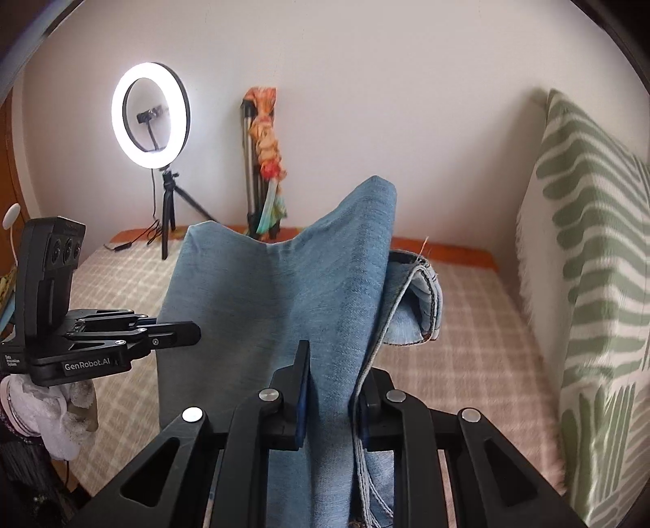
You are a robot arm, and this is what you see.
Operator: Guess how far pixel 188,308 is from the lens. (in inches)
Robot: I'd estimate 6.7 inches.
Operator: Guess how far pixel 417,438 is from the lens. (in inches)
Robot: I'd estimate 2.1 inches.
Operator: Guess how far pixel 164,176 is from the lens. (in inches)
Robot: I'd estimate 17.8 inches.
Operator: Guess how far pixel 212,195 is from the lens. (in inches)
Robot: I'd estimate 21.6 inches.
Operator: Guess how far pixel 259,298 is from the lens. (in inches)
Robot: I'd estimate 7.1 inches.
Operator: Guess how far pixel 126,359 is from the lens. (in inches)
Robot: I'd estimate 4.3 inches.
